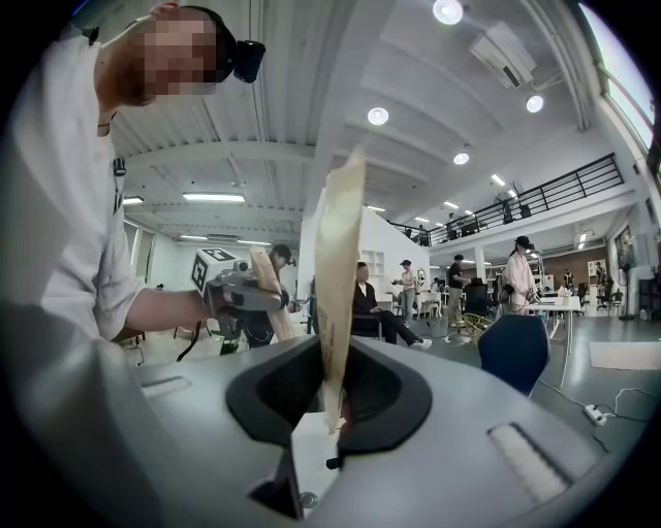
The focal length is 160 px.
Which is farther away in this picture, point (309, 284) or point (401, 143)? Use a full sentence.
Of point (309, 284) and point (401, 143), the more distant from the viewpoint is point (401, 143).
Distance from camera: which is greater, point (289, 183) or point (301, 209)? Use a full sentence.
Comparing how far point (289, 183) and point (301, 209) are from the camera, the farther is point (301, 209).
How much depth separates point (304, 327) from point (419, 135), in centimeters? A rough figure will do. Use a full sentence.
The depth of point (419, 135) exceeds that of point (304, 327) by 246 cm.
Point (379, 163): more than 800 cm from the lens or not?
Nope
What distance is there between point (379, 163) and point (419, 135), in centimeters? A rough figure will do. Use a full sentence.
The segment joining point (379, 163) and point (419, 135) has a length of 196 cm.
